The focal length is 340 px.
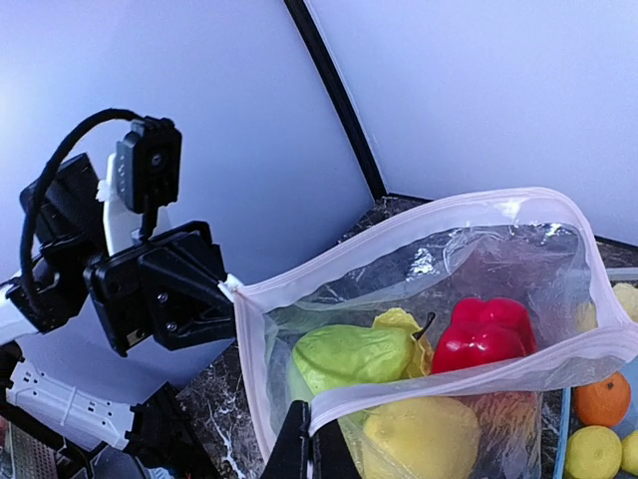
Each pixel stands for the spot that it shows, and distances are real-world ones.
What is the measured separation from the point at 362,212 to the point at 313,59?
1.370ft

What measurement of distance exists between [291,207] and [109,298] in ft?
2.015

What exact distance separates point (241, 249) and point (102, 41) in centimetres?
50.3

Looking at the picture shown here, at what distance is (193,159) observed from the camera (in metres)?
0.614

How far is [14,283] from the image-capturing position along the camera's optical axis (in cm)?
24.8

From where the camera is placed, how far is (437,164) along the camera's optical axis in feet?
2.341

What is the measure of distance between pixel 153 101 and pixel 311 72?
0.373 meters

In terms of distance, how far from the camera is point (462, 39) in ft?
1.554

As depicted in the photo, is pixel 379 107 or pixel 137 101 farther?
pixel 379 107

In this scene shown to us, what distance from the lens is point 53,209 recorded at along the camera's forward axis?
21.3cm

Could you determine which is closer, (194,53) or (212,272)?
(212,272)

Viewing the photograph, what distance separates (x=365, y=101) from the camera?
2.459 feet

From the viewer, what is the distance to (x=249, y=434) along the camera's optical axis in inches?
19.61

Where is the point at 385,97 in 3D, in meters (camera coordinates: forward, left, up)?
(0.694, -0.166, 0.313)

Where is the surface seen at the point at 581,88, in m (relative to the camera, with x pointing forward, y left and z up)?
(0.369, -0.414, 0.231)

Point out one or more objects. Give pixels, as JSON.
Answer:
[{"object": "pink zipper strip", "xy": [415, 387]}, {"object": "green pear", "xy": [354, 354]}, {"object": "red pepper", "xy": [483, 334]}, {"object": "yellow fruit", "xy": [424, 439]}]

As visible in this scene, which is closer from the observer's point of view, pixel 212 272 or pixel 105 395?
pixel 212 272

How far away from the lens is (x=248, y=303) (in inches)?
6.36
